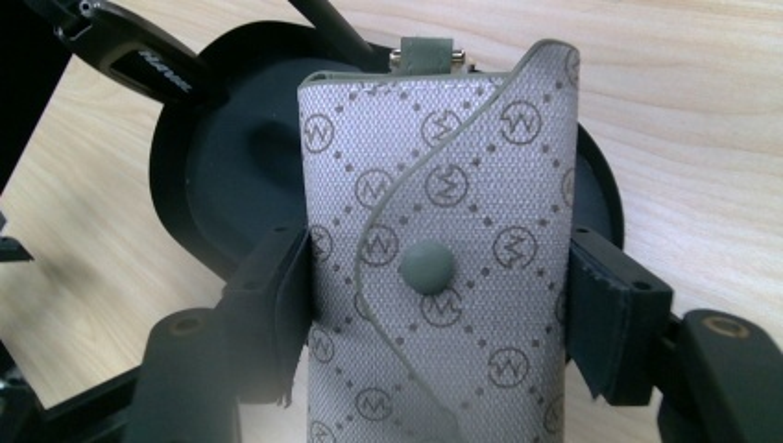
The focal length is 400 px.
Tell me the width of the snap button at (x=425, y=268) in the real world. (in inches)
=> 0.4 in
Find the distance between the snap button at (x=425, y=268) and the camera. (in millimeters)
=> 78 mm
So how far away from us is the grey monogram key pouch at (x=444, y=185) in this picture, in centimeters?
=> 7.7 cm
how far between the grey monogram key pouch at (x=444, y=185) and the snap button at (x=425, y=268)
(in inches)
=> 0.6 in
